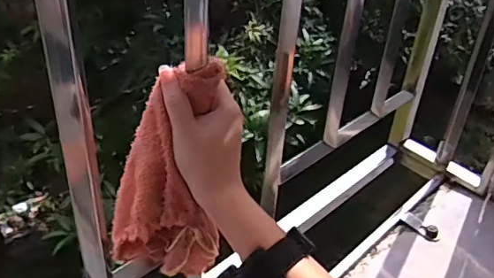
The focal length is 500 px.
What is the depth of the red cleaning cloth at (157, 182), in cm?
42.1
